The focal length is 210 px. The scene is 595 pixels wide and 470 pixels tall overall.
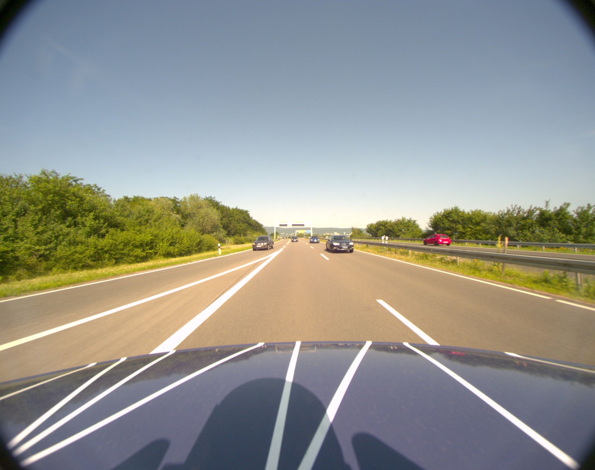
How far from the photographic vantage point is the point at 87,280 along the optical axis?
9120 millimetres

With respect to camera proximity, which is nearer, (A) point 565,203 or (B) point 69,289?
(B) point 69,289

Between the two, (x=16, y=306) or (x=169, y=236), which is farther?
(x=169, y=236)

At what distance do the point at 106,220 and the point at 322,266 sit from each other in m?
17.0

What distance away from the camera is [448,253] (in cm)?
946

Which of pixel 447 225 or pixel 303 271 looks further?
pixel 447 225

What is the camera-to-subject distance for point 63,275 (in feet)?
38.1

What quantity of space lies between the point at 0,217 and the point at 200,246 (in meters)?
16.7

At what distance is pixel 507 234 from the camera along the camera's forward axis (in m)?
25.5

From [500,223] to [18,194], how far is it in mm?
43731

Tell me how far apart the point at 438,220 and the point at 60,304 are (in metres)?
44.2

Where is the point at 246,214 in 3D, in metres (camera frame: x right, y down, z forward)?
(-17.72, -7.72, 70.90)

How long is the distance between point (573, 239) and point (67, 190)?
43.2 metres

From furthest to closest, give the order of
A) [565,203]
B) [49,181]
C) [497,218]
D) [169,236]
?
[497,218], [565,203], [169,236], [49,181]

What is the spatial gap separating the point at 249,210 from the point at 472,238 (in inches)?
2621

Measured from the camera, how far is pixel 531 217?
24.6 metres

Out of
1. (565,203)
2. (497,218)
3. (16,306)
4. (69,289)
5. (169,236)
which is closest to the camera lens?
(16,306)

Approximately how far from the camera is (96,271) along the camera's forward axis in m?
13.1

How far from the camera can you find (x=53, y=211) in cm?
1423

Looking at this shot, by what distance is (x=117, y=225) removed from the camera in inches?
721

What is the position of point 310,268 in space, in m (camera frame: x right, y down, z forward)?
(0.59, 1.58, 10.75)

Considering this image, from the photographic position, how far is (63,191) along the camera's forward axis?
1391cm

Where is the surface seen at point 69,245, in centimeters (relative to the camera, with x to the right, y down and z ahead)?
(-1404, 51, 1282)
